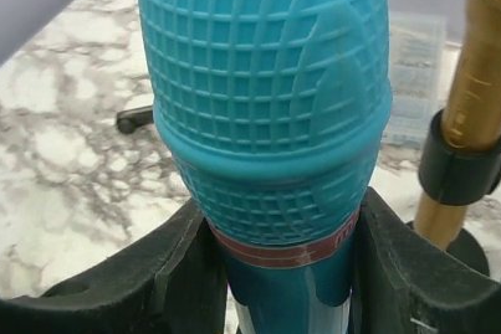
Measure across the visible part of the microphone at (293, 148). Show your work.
True span ≈ 3.7 cm
Endpoints: (173, 157), (379, 142)
Span in pixels = √((379 − 173)² + (157 − 142)²) = 207 px
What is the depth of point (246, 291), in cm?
11.9
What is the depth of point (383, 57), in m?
0.083
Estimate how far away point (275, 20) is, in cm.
6.6
